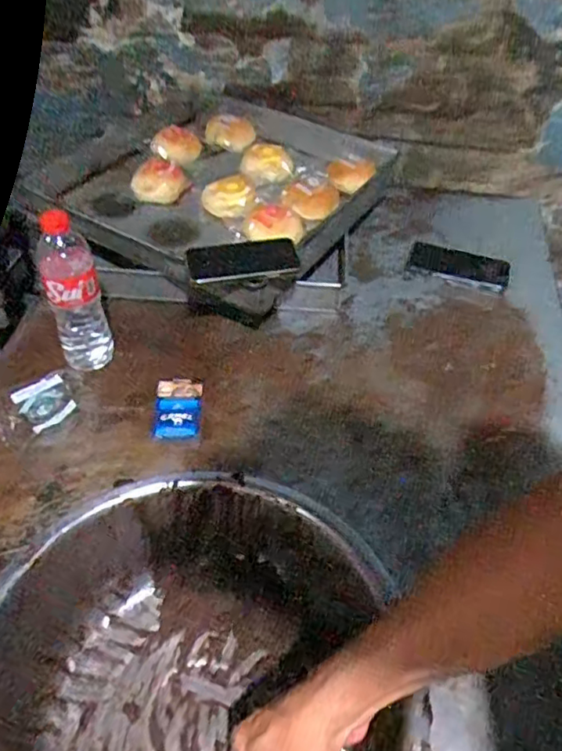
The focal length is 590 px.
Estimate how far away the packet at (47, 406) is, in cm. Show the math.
Edge pixels: (11, 402), (67, 373)
Physical size: about 7.9 cm
Size in pixels = sqrt((67 - 11)^2 + (402 - 373)^2) = 63 px
Distance from the camera = focal length * physical size / size in pixels = 590 * 7.9 / 63 = 74.0 cm
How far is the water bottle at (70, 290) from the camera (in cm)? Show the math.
Edge pixels: (52, 209), (91, 371)
Physical size: about 20.8 cm
Size in pixels = sqrt((91 - 52)^2 + (371 - 209)^2) = 167 px
Distance from the camera = focal length * physical size / size in pixels = 590 * 20.8 / 167 = 73.5 cm
